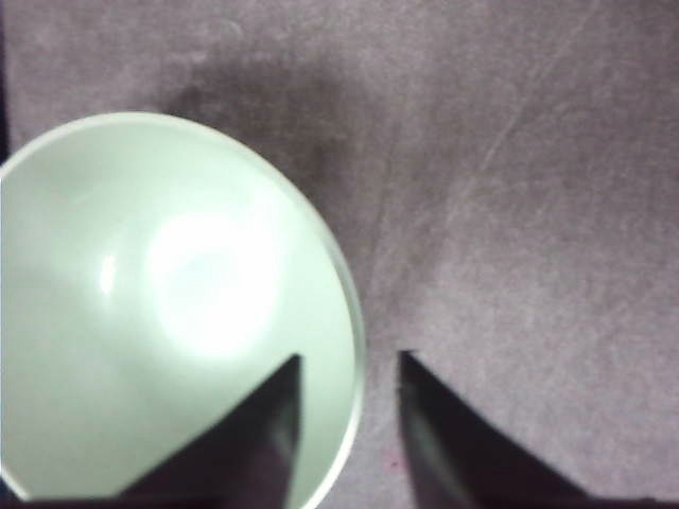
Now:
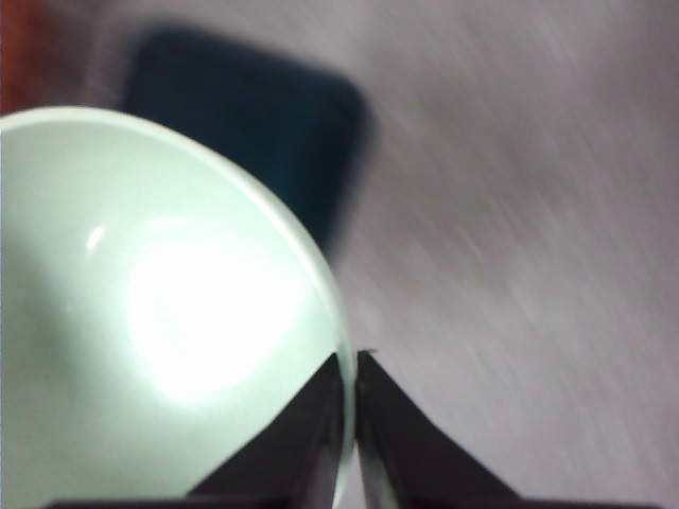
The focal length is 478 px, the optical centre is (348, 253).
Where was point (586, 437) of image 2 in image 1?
[395, 320]
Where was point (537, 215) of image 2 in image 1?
[231, 42]
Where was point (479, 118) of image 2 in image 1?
out of view
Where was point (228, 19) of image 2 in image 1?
out of view
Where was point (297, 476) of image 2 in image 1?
on the gripper
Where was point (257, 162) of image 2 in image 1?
out of view
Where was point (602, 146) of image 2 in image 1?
out of view
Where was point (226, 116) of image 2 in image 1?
out of view
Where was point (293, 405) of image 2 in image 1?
on the gripper
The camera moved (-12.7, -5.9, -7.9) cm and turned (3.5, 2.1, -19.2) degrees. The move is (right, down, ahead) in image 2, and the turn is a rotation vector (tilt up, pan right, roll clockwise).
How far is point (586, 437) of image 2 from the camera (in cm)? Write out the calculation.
Same point in image 1: (395, 320)
Lens distortion: small
Corrected for the turn = (395, 320) rotated by (-3.5, -2.1, 19.2) degrees = (348, 358)
Shift in x = 348 - 586 = -238 px
Pixels from centre = 348 - 348 = 0 px
Depth = (focal length · move right - pixels from centre · move ahead) / shift = (478 · (-12.7) - 0 · (-7.9)) / (-238) = (-6070.6 - 0) / (-238) = -6070.6 / (-238) = 25.5 cm
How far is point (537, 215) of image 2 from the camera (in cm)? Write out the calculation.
Same point in image 1: (231, 42)
Lens distortion: small
Corrected for the turn = (231, 42) rotated by (-3.5, -2.1, 19.2) degrees = (286, 45)
Shift in x = 286 - 537 = -251 px
Pixels from centre = 286 - 348 = -62 px
Depth = (focal length · move right - pixels from centre · move ahead) / shift = (478 · (-12.7) - (-62) · (-7.9)) / (-251) = (-6070.6 - 489.8) / (-251) = -6560.4 / (-251) = 26.1 cm
